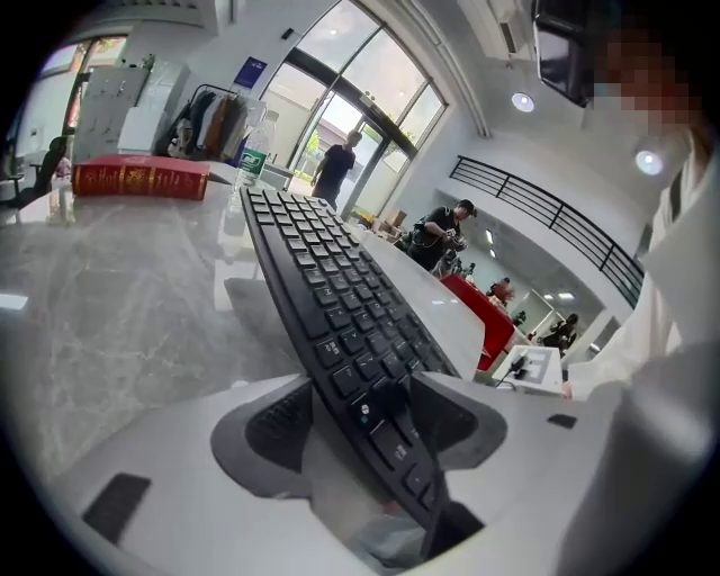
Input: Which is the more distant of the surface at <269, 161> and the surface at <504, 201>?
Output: the surface at <504, 201>
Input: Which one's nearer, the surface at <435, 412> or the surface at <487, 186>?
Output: the surface at <435, 412>
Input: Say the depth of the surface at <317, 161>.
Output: approximately 2.77 m
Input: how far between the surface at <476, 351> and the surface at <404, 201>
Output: approximately 4.57 m
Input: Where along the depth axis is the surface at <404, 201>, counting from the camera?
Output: approximately 4.10 m
